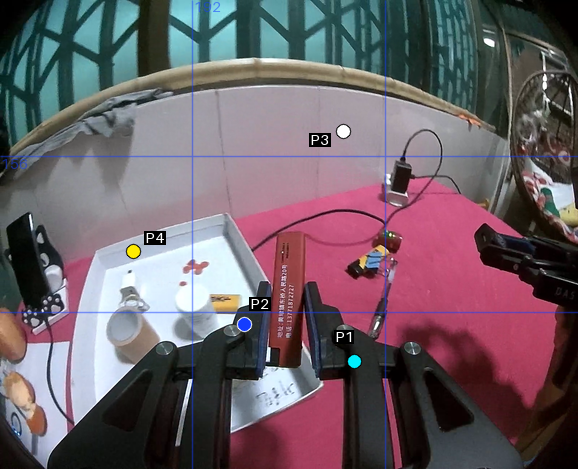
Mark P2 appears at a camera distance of 87 mm.
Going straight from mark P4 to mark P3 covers 476 mm.
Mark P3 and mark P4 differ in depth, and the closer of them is mark P4.
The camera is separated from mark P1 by 62 mm.
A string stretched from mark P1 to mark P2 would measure 47 mm.
